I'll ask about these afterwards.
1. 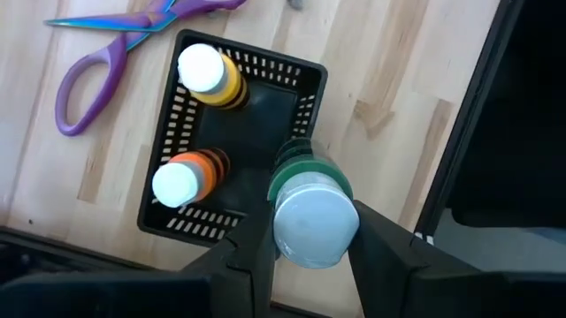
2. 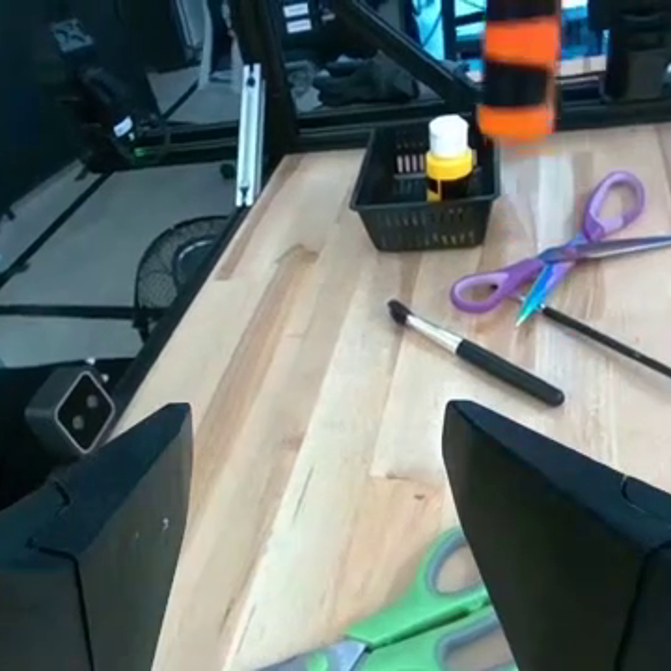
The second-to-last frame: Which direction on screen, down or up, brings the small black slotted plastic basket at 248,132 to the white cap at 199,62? Up
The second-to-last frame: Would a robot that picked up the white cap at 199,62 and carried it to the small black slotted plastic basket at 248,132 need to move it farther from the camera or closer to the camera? Farther
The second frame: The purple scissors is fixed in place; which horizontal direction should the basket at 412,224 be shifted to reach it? Right
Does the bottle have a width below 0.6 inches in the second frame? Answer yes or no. No
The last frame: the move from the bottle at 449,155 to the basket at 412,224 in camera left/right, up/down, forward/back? 0.8 inches to the left / 1.8 inches down / 1.3 inches forward
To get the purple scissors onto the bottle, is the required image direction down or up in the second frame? Up
